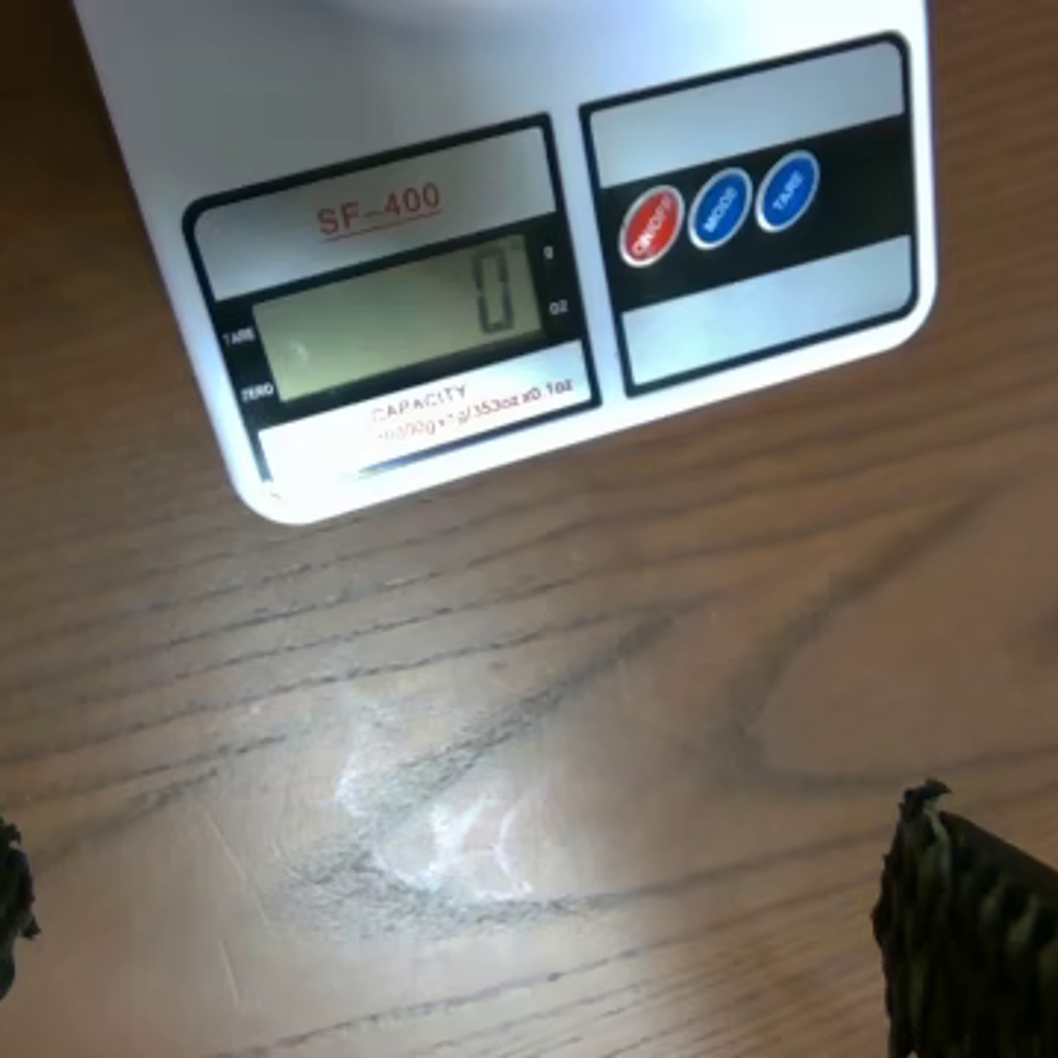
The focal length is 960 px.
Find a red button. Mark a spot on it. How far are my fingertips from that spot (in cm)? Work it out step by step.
Where the fingertips would meet: at (451, 867), depth ≈ 9.5 cm
Red button: at (650, 224), depth ≈ 18.1 cm
Ahead = object depth − fingertip depth = 18.1 − 9.5 = 8.6 cm
Right of the fingertips ≈ 3.7 cm
Down from the fingertips ≈ -9.2 cm
Total distance = √(ahead² + right² + down²) = √(8.6² + 3.7² + (-9.2)²) = 13.1 cm
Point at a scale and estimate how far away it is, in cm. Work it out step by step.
Location: (542, 218)
Opposite edges: (160, 261), (933, 261)
Span in pixels = 933 − 160 = 773 px
Physical span ≈ 15.3 cm
Depth = focal length × physical span / span in pixels = 960 × 15.3 / 773 = 19.0 cm
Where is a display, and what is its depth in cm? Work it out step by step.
Location: (371, 324)
Opposite edges: (266, 354), (533, 282)
Span in pixels = √((533 − 266)² + (354 − 282)²) = 277 px
Physical span ≈ 5.1 cm
Depth = focal length × physical span / span in pixels = 960 × 5.1 / 277 = 17.7 cm
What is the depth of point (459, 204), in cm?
17.2
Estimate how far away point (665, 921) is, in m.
0.239
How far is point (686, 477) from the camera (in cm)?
21.5
